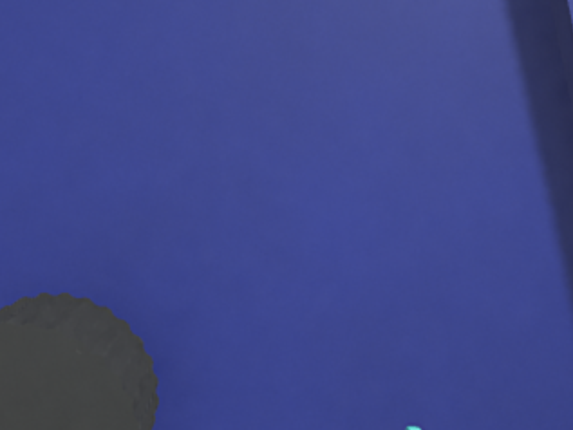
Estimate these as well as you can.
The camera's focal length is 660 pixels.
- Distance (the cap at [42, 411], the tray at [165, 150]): 7.4 cm
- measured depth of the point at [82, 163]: 17.4 cm
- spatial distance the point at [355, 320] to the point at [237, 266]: 3.4 cm
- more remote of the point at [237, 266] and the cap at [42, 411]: the point at [237, 266]
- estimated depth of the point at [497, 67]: 17.3 cm
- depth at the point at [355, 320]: 18.2 cm
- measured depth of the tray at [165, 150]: 17.4 cm
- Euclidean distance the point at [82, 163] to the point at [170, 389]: 6.8 cm
